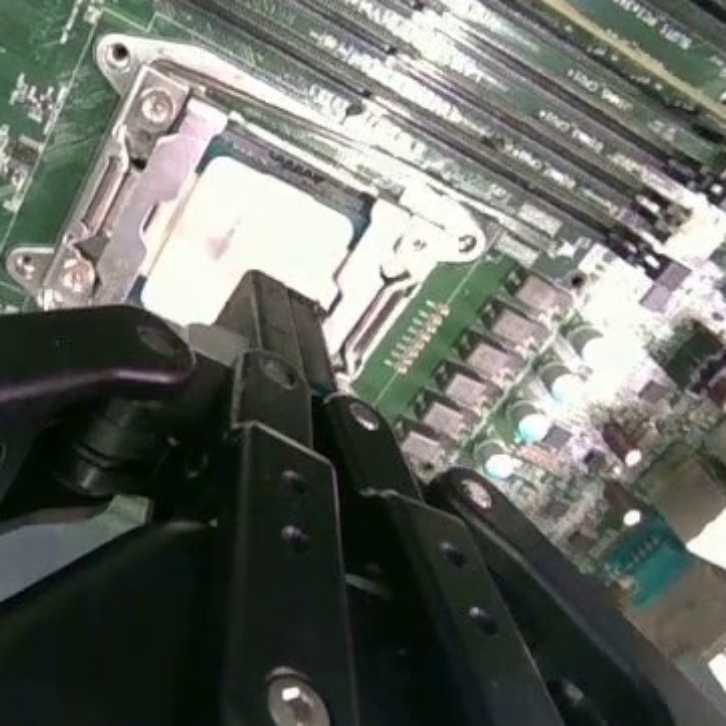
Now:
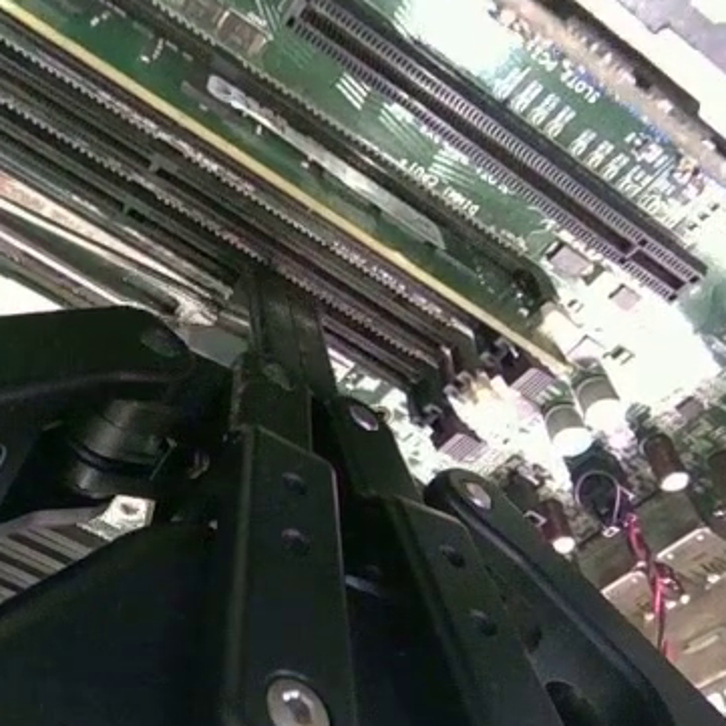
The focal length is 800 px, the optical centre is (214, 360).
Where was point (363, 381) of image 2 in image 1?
[567, 242]
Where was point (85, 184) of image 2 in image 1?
[332, 78]
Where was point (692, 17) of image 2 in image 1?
out of view
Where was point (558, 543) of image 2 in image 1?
out of view
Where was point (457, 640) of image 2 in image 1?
on the gripper
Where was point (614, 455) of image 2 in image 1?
out of view
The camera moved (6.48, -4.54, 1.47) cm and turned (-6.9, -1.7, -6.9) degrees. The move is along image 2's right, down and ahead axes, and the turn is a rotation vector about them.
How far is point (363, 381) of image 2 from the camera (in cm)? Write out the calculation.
Same point in image 1: (567, 242)
Lens distortion: small
Corrected for the turn = (567, 242) rotated by (6.9, 1.7, 6.9) degrees = (622, 186)
Disparity in x = 622 - 363 = 259 px
Pixels from centre = 622 - 214 = 408 px
Depth = (focal length · move right - pixels from centre · move ahead) / disparity = (800 · 6.48 - 408 · 1.47) / 259 = (5184 - 599.76) / 259 = 4584.24 / 259 = 17.7 cm
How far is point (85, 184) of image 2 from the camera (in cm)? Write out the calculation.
Same point in image 1: (332, 78)
Lens distortion: small
Corrected for the turn = (332, 78) rotated by (6.9, 1.7, 6.9) degrees = (404, -18)
Disparity in x = 404 - 85 = 319 px
Pixels from centre = 404 - 214 = 190 px
Depth = (focal length · move right - pixels from centre · move ahead) / disparity = (800 · 6.48 - 190 · 1.47) / 319 = (5184 - 279.3) / 319 = 4904.7 / 319 = 15.4 cm
